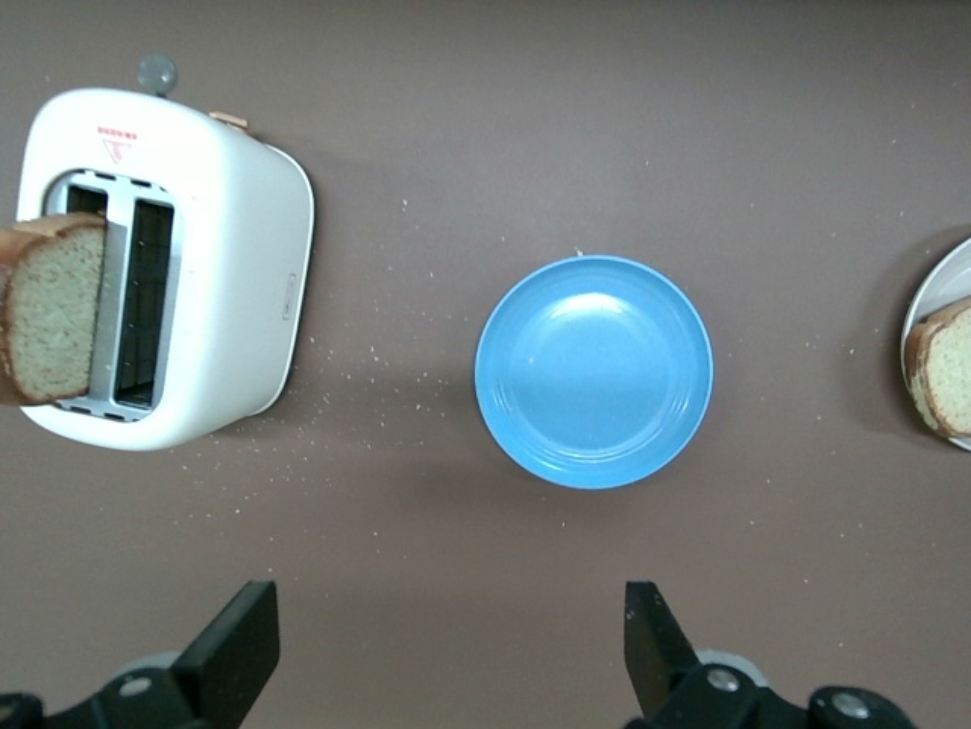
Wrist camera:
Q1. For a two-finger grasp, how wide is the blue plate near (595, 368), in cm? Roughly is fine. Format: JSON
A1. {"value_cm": 20}

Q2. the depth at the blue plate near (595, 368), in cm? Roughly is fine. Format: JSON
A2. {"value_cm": 51}

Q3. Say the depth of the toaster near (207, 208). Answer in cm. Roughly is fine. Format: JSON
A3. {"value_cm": 35}

